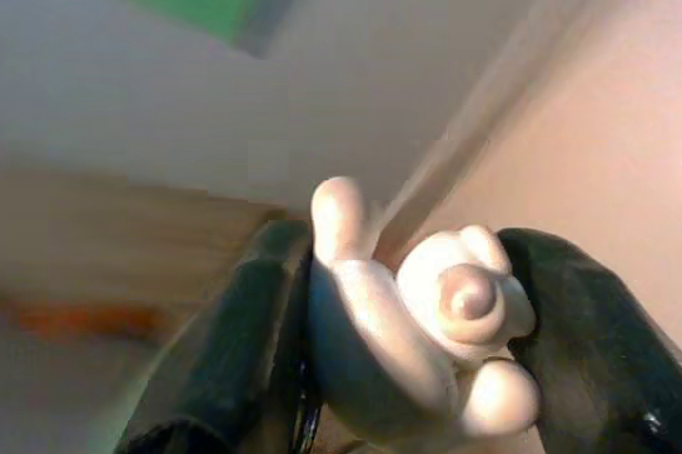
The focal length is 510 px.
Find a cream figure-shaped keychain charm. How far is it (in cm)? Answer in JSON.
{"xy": [413, 374], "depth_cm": 7.4}
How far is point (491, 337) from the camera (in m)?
0.07
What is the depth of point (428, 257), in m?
0.08
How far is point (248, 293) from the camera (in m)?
0.06
